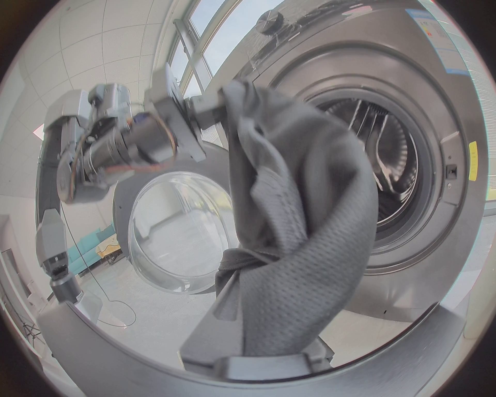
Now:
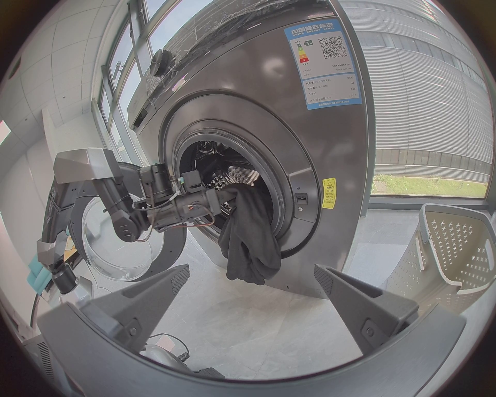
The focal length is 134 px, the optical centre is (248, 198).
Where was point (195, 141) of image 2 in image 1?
[322, 102]
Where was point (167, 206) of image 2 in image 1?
moved
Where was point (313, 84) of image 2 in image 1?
moved
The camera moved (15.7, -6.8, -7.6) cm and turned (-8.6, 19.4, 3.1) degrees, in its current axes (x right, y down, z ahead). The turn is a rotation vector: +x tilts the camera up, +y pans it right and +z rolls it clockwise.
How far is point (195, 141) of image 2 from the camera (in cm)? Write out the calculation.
Match in image 1: (322, 102)
Lens distortion: too large to triangulate
Depth by eye ≈ 24.7 cm
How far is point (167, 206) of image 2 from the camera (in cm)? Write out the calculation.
Match in image 1: it moved, so can't triangulate
Depth by eye ≈ 22.8 cm
